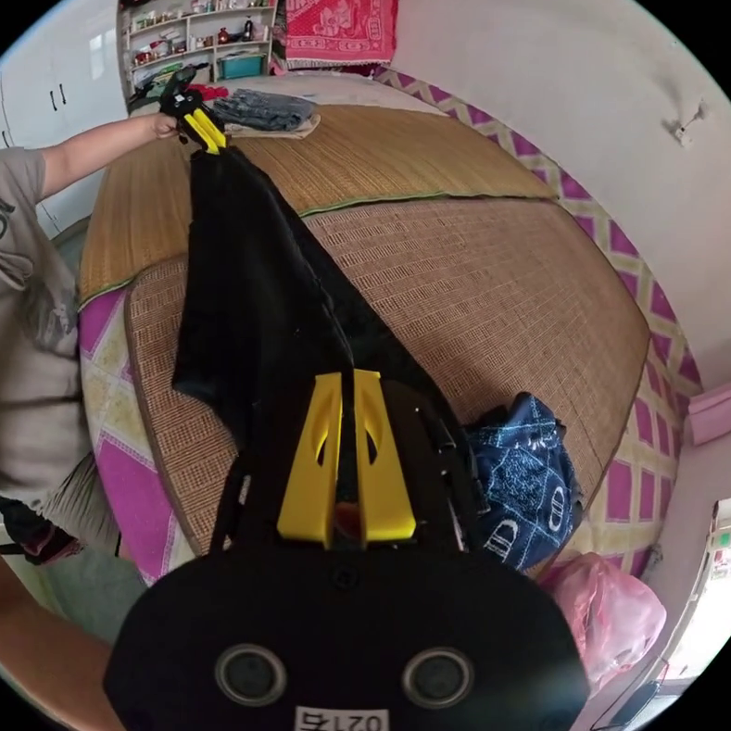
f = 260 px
Tell me the distance from the camera to the surface at (573, 455). (Unit: millimetres) Roughly is fine.
Answer: 561 mm
How far away from the viewer does the surface at (143, 503) sit in millimetres? Roughly is fine.
Answer: 320 mm
What's the as-the-crow-flies distance from the surface at (558, 462) to the surface at (573, 455) in millimetres? Roughly is fine.
Answer: 155 mm
Give me the difference in range between the surface at (558, 462) and the surface at (179, 475), the first being farther. (Unit: millimetres) Roughly is fine.
Answer: 121 mm
